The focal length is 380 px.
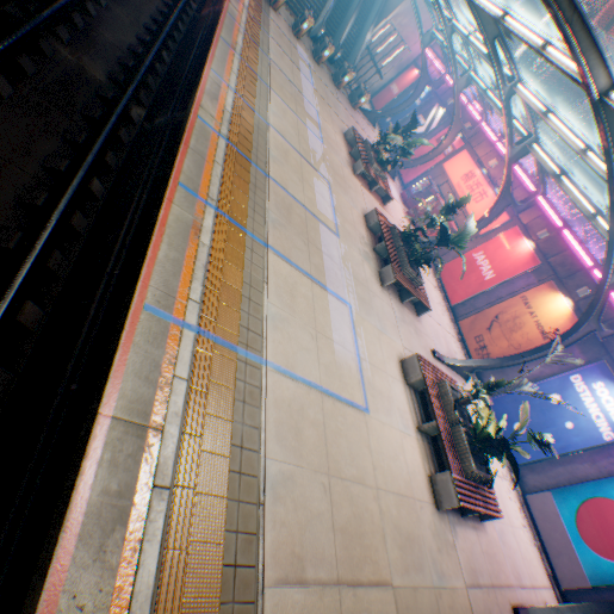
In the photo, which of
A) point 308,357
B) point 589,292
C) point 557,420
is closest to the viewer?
point 308,357

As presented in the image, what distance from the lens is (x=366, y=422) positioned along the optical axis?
28.2 ft

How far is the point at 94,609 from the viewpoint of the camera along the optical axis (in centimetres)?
363

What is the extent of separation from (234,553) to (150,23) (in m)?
14.8

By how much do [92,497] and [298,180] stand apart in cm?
1021

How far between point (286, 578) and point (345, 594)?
1.26 metres

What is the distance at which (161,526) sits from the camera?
14.3 ft

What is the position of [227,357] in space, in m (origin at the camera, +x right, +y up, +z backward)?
(-1.30, -0.79, -6.22)

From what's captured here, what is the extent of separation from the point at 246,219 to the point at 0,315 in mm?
4969

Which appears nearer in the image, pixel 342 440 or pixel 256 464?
pixel 256 464

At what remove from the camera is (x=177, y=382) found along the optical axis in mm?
5299

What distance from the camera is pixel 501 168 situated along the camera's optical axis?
68.1 feet

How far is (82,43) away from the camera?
8.79m

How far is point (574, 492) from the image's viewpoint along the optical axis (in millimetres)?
13182

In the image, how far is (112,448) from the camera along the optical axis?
170 inches

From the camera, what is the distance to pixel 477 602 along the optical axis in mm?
8780

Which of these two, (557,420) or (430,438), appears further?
(557,420)

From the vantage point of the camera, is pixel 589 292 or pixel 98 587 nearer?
pixel 98 587

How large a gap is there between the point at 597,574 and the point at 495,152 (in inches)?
768

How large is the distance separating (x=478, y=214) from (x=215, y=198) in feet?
55.0

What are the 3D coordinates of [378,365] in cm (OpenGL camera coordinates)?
(191, -152, -1035)

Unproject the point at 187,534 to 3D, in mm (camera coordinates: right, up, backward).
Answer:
(-1366, -2580, -4538)

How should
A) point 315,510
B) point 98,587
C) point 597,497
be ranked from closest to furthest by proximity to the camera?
point 98,587 → point 315,510 → point 597,497
